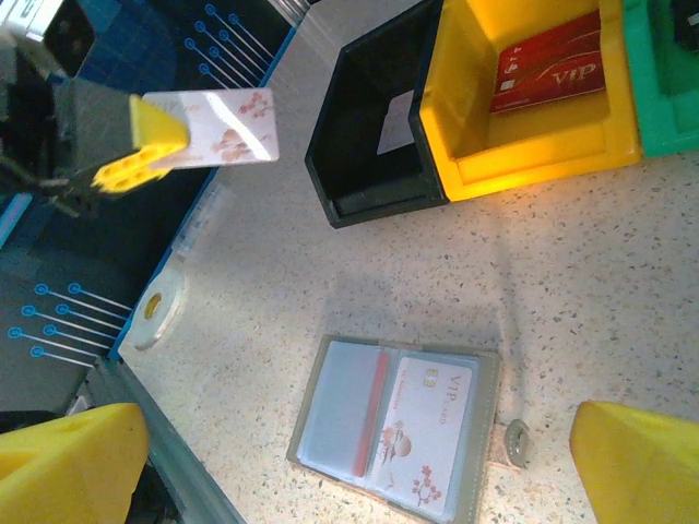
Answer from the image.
Which side of the red card at (549, 62), left or right in the camera view, faces away from the whitish credit card at (428, 437)? Format: JSON
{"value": "right"}
With x increasing rightward, is the step dx from the image centre to the red card at (549, 62) positive? Format: JSON
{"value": "yes"}
Would shifting the gripper to the right, as the camera sees it, shrink its sideways misalignment with the whitish credit card at (428, 437)? Format: JSON
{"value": "yes"}
